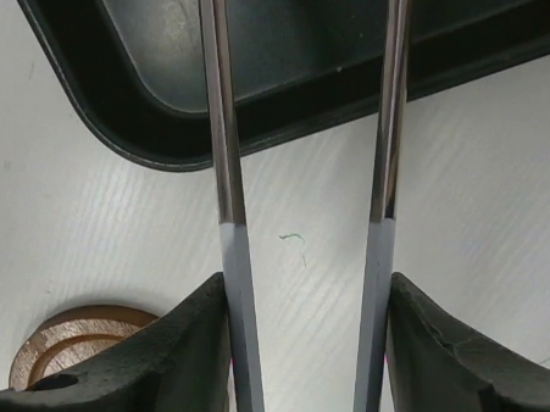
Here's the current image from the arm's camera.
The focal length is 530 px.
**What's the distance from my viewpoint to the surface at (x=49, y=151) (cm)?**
From the lens, the surface at (x=49, y=151) is about 22.7 cm away.

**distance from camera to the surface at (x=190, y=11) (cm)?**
The distance from the camera to the surface at (x=190, y=11) is 19.7 cm.

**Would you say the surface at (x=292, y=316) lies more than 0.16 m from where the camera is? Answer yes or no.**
yes

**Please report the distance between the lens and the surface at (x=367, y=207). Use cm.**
Looking through the camera, the surface at (x=367, y=207) is about 21.6 cm away.

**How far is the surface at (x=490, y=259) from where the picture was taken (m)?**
The camera is separated from the surface at (x=490, y=259) by 0.219 m.

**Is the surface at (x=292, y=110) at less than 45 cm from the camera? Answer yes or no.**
yes

